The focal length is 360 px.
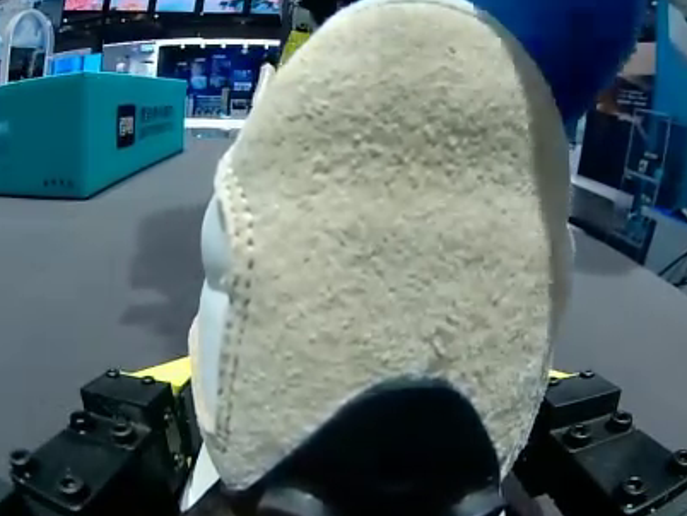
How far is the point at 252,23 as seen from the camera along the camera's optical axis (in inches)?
167.53

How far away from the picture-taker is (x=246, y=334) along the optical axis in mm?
48

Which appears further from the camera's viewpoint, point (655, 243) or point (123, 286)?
point (655, 243)

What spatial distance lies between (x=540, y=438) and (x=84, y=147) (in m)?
0.428

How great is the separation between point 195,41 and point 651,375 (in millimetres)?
5493

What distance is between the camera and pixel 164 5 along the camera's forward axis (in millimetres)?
3945

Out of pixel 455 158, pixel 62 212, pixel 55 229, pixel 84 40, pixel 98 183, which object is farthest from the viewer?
pixel 84 40

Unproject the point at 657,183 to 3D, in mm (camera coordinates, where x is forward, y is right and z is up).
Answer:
(1527, 1873, 403)

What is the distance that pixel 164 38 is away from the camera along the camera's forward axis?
4.165 meters

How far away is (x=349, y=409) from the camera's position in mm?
46

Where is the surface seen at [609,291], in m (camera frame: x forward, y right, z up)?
(0.240, 0.218, -0.033)

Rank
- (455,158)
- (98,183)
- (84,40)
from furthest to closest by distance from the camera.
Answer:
(84,40), (98,183), (455,158)

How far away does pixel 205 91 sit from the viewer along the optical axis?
14.269 ft

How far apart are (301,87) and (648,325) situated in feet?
0.910

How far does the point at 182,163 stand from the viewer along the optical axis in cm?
53.0

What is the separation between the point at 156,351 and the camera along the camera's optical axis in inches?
5.79

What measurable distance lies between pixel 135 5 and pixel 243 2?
1.815 meters

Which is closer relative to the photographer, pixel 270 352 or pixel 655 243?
pixel 270 352

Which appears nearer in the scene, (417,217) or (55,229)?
(417,217)

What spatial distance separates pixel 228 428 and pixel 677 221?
1.223 metres

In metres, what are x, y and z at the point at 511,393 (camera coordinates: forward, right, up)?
(0.048, 0.025, -0.021)

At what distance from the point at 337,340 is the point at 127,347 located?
0.145 meters

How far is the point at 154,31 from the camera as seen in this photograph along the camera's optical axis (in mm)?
4095
